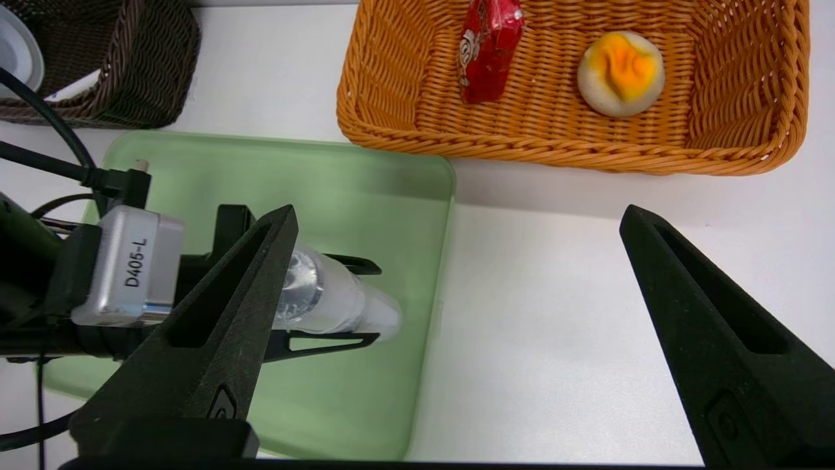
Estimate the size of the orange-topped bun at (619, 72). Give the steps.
Real size ≈ 6.4 cm
Opposite edges: (594, 43), (648, 107)
Size in the image = √((648 − 594)² + (107 − 43)²) = 84 px
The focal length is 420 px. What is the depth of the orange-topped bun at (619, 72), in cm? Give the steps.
Depth = focal length × real size ÷ size in the image = 420 × 6.4 ÷ 84 = 32.0 cm
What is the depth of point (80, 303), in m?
0.16
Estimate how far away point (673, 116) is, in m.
0.33
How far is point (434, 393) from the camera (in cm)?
32.9
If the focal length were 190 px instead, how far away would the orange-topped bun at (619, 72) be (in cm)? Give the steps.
Depth = focal length × real size ÷ size in the image = 190 × 6.4 ÷ 84 = 14.5 cm
